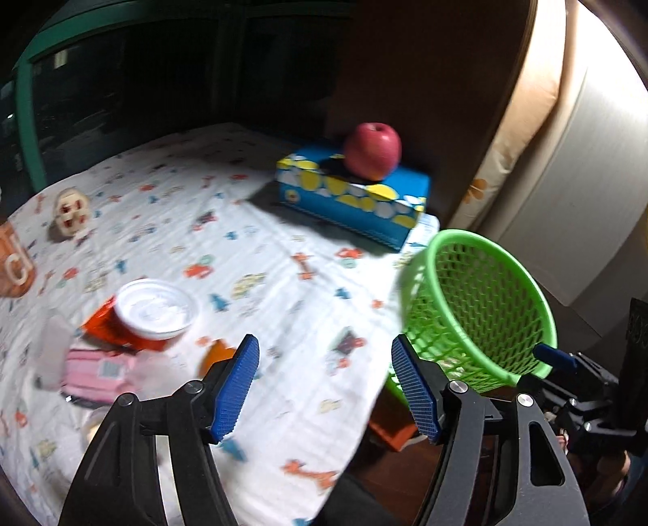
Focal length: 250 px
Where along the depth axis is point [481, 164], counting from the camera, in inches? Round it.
roughly 14 in

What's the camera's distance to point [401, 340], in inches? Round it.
roughly 4 in

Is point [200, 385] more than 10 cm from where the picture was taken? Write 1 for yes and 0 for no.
0

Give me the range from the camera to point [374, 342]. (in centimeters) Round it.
roughly 27 cm

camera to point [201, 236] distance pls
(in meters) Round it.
roughly 0.34 m

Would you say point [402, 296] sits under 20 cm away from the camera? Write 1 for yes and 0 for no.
0

